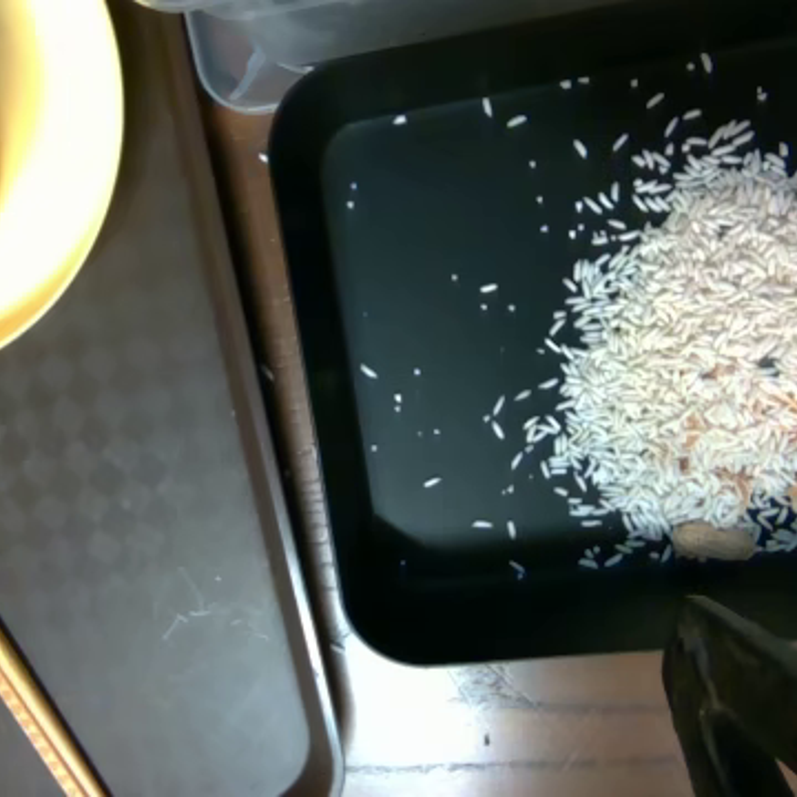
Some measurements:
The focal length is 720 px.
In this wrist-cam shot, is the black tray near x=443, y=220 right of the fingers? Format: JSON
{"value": true}
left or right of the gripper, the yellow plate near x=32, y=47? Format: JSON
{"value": "left"}
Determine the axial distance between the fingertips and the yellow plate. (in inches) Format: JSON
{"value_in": 8.0}
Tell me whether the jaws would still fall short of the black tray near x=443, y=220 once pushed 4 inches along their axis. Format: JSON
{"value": true}
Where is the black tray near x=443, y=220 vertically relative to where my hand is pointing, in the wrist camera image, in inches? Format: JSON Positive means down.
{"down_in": -0.9}
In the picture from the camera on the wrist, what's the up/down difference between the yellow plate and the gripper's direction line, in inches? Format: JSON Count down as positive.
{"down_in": -3.1}
